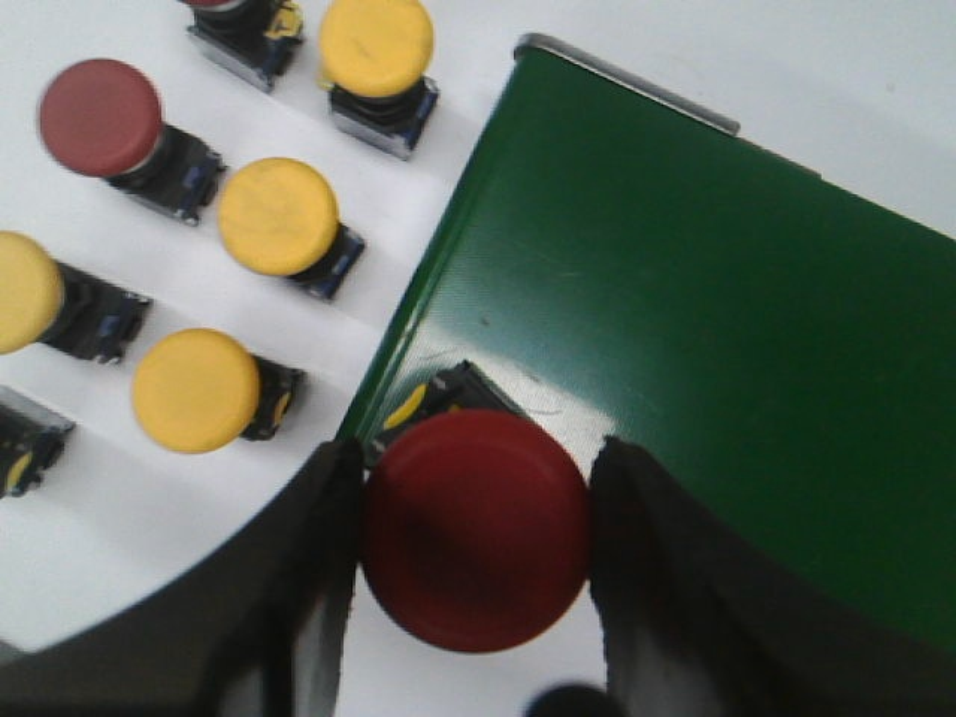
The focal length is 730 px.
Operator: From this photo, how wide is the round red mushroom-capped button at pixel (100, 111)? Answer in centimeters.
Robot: 3.7
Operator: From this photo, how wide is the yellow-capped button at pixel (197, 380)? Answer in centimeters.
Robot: 3.7
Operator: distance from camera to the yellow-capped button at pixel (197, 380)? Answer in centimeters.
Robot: 22.6
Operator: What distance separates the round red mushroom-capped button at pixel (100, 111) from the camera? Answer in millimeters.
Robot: 233
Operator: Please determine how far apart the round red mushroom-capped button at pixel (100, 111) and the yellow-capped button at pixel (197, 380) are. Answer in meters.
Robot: 0.091
